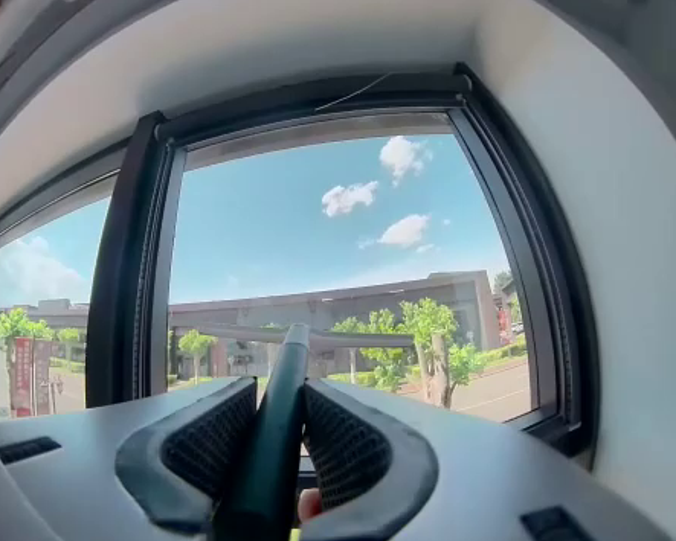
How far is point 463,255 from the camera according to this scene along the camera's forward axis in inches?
18.96

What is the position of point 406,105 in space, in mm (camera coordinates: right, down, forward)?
(181, -387, 488)

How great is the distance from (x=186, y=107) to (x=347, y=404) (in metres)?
0.780

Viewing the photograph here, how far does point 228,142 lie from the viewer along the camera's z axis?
20.35 inches

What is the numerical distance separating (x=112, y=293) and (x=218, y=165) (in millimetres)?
403

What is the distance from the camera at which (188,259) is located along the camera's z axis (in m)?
0.445

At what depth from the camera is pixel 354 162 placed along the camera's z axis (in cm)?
52.0

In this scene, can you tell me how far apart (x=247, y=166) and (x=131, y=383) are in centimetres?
54.5

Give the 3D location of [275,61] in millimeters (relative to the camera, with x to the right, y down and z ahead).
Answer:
(-127, -526, 440)

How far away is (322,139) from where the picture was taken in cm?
53.1

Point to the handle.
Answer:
(263, 489)

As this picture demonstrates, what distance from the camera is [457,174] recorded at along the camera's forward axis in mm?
528

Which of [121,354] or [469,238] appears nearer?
[121,354]

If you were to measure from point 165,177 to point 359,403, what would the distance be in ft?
2.048

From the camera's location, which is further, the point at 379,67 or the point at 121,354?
the point at 379,67

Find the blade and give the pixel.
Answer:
(324, 337)

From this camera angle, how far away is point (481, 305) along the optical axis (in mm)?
458

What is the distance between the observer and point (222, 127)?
456 millimetres
